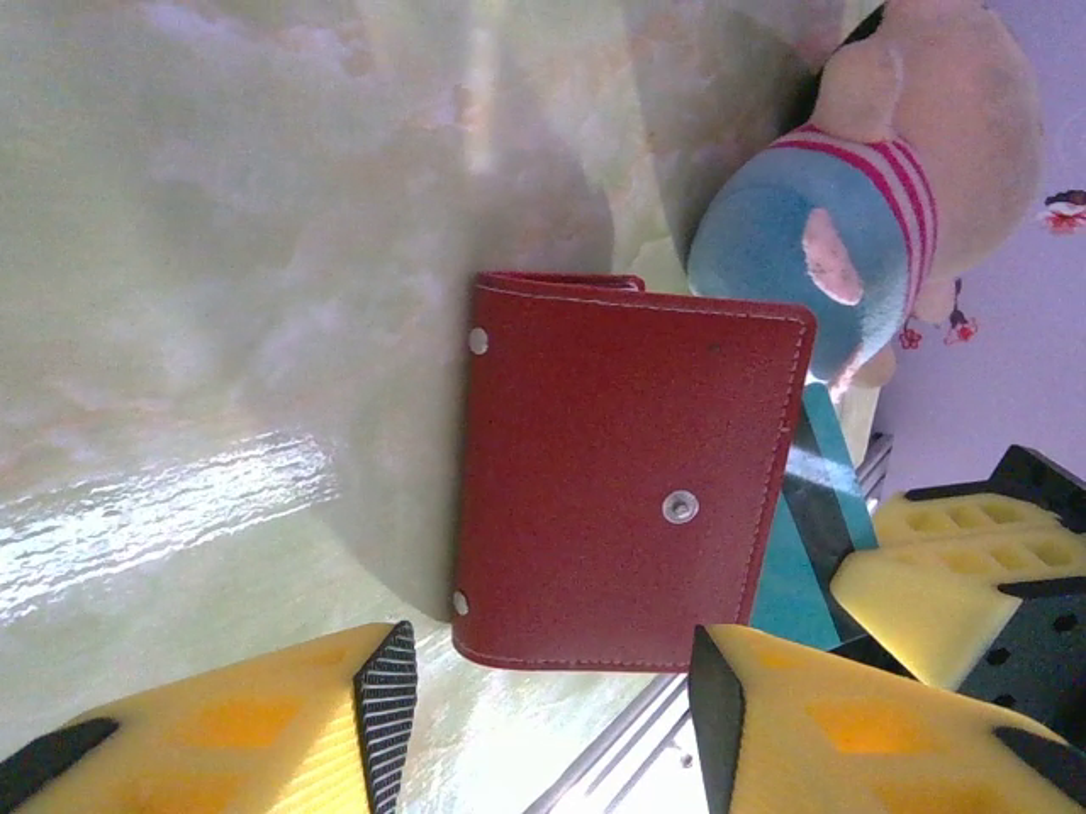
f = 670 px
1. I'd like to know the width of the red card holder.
roughly 8.0 cm
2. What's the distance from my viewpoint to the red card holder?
roughly 16.0 cm
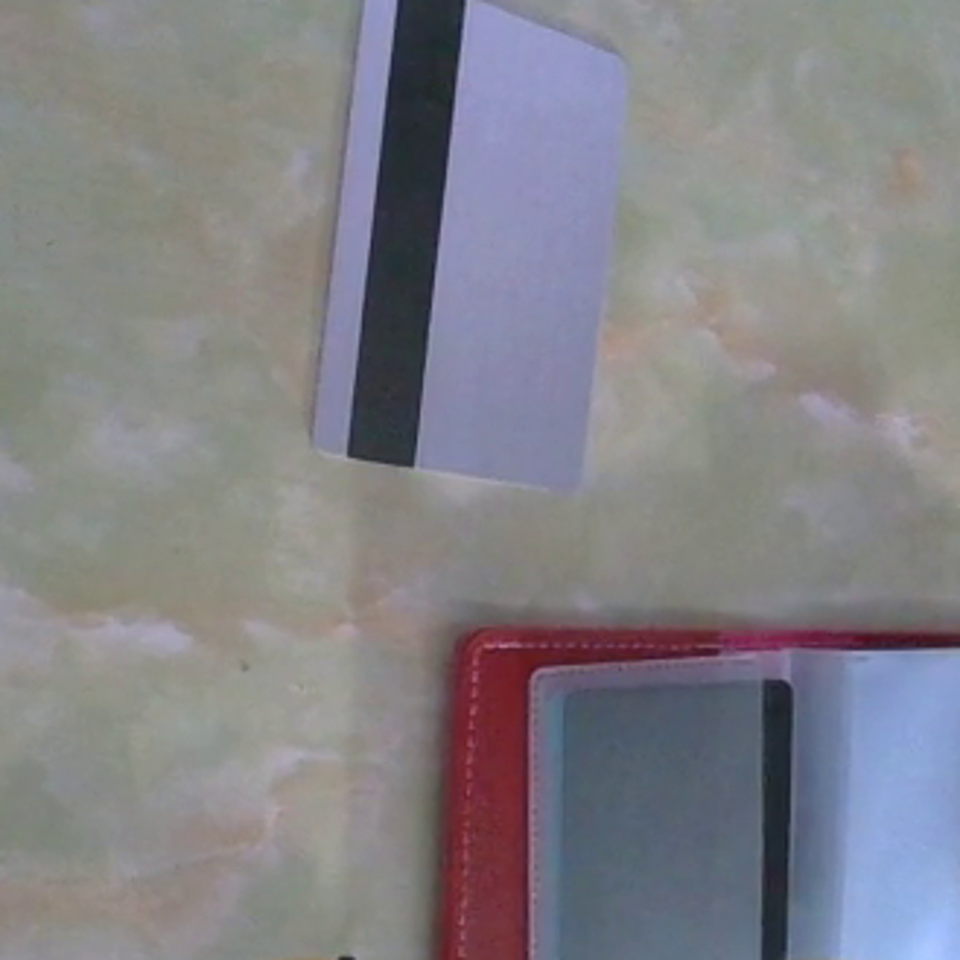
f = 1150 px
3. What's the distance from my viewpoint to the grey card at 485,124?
roughly 20.9 cm
